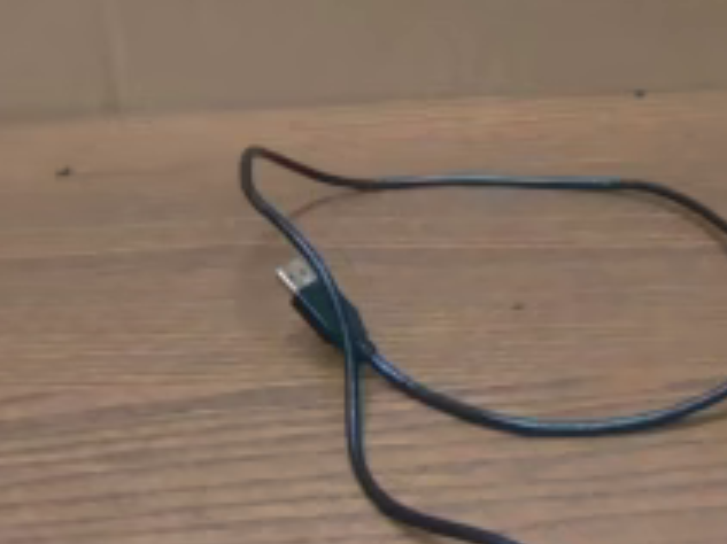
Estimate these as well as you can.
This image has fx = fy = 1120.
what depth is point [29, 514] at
37.6 centimeters.
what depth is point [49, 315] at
47.4 centimeters.
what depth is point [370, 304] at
46.2 centimeters.
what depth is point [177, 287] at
48.4 centimeters.
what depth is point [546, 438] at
38.5 centimeters.
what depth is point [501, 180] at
54.3 centimeters.
